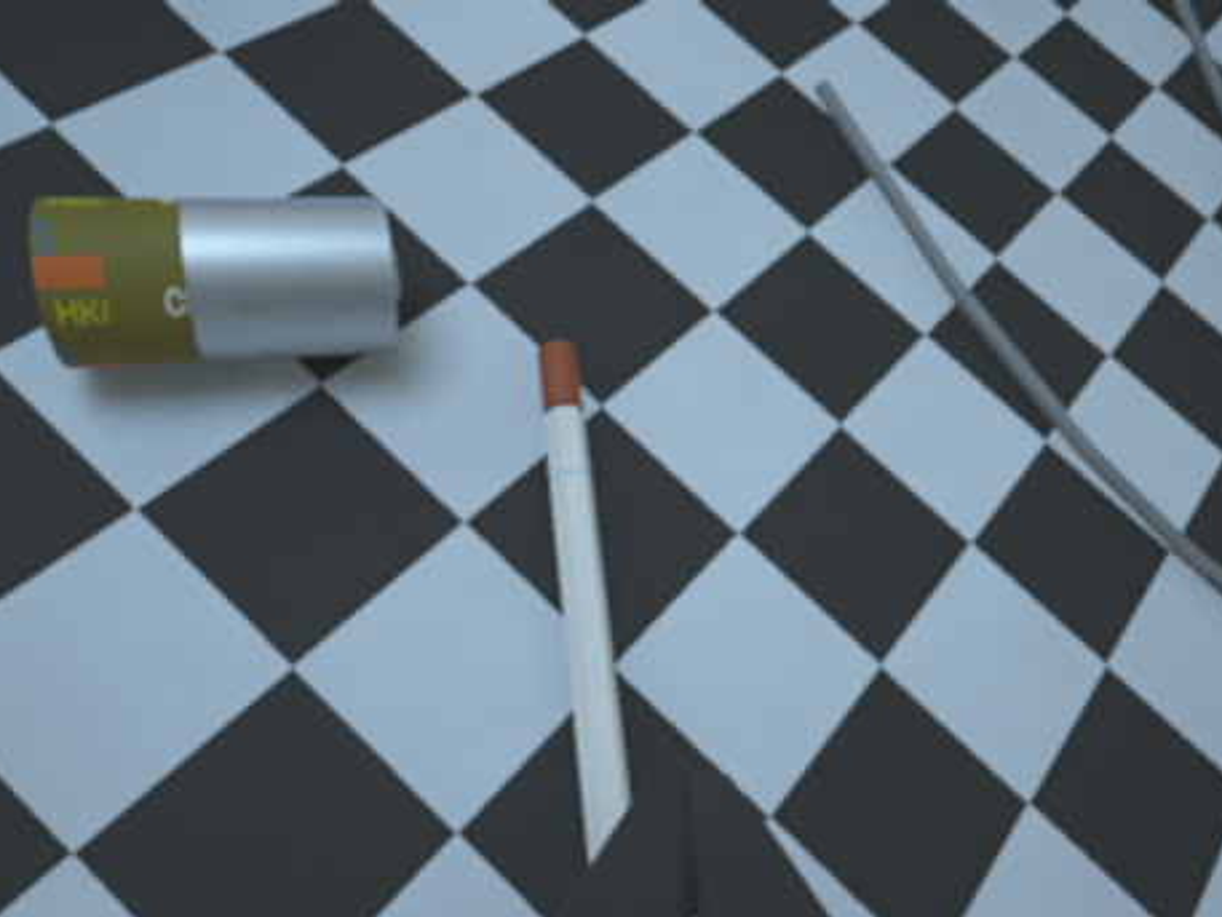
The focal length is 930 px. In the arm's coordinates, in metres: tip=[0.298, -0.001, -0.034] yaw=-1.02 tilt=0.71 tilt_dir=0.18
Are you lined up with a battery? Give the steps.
Battery: at (212, 279)
Going straight down, the gripper lands at: (631, 816)
Gap right in the image: about -0.072 m
Gap up in the image: about 0.074 m
Image right, in the arm's axes = (cos(yaw), sin(yaw)) = (cos(-1.02), sin(-1.02)) = (0.523, -0.852)
Image up, in the arm's axes = (-sin(yaw), cos(yaw)) = (0.852, 0.523)
Move = gap right * image right + gap up * image up = -0.072 * (0.523, -0.852) + 0.074 * (0.852, 0.523) = (0.025, 0.100) m
New position = tip + move = (0.298, -0.001) + (0.025, 0.100) = (0.323, 0.099) m
Length of the move = sqrt(0.025^2 + 0.100^2) = 0.103 m
Lined up (within 0.02 m)? 0.103 >= 0.02, so no
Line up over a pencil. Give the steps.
Pencil: at (584, 597)
Going straight down, the gripper lands at: (631, 816)
Gap right in the image: about -0.010 m
Gap up in the image: about 0.034 m
Image right, in the arm's axes = (cos(yaw), sin(yaw)) = (cos(-1.02), sin(-1.02)) = (0.523, -0.852)
Image up, in the arm's axes = (-sin(yaw), cos(yaw)) = (0.852, 0.523)
Move = gap right * image right + gap up * image up = -0.010 * (0.523, -0.852) + 0.034 * (0.852, 0.523) = (0.024, 0.026) m
New position = tip + move = (0.298, -0.001) + (0.024, 0.026) = (0.322, 0.025) m
Length of the move = sqrt(0.024^2 + 0.026^2) = 0.035 m
Lined up to begin with (within 0.02 m)? 0.035 >= 0.02, so no
